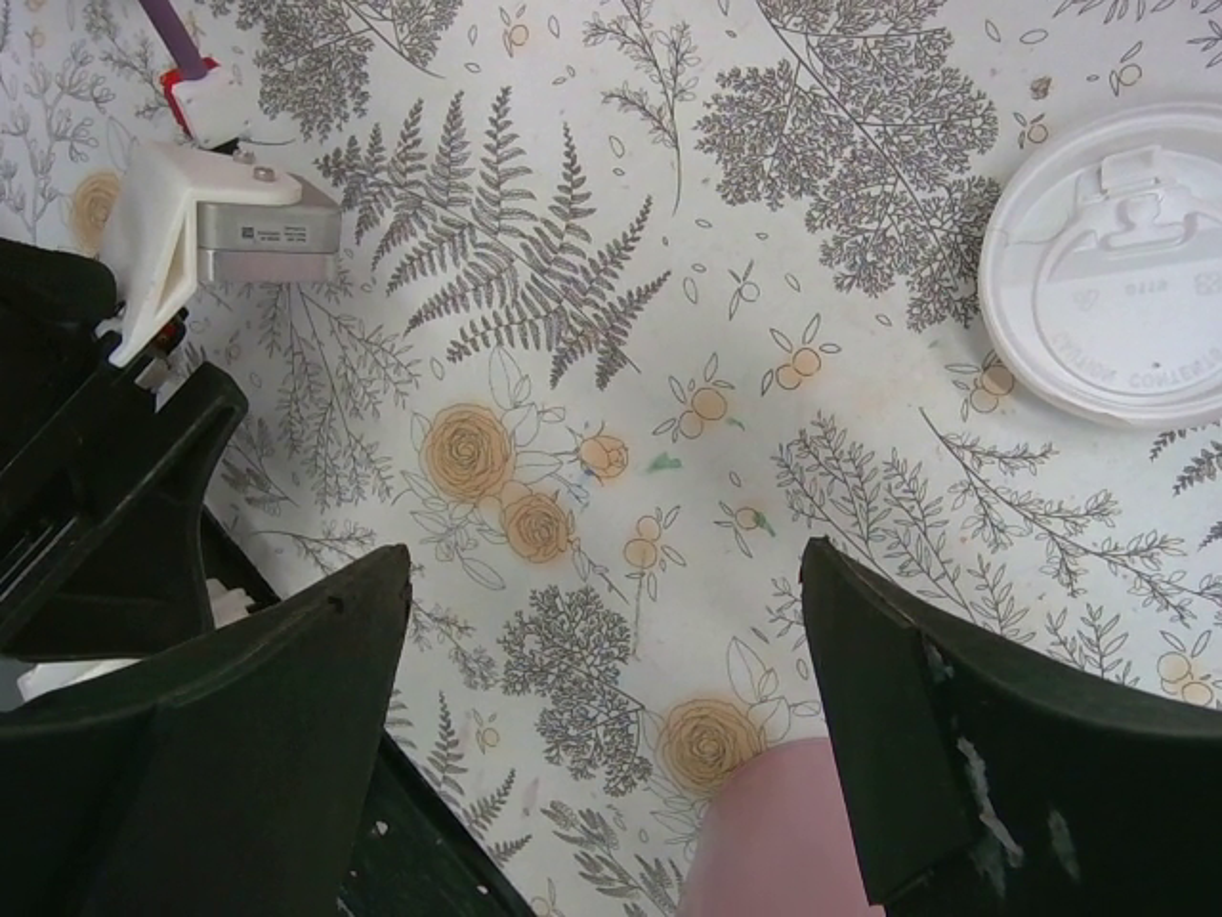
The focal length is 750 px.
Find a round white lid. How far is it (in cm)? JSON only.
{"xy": [1100, 258], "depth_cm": 22.1}
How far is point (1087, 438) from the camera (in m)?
0.24
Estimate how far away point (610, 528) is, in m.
0.28
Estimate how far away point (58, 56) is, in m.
0.34
